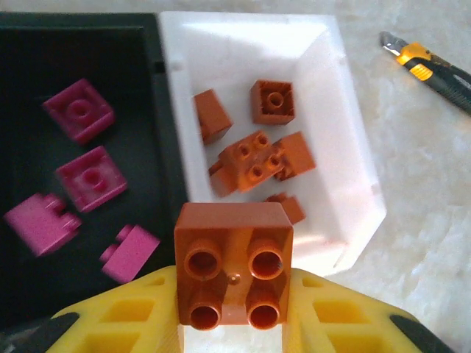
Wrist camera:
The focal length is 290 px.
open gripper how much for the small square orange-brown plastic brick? 3.1cm
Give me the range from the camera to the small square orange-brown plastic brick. 7.9cm
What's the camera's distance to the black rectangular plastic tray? 22.5cm
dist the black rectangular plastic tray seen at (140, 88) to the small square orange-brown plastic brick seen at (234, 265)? 18.8cm
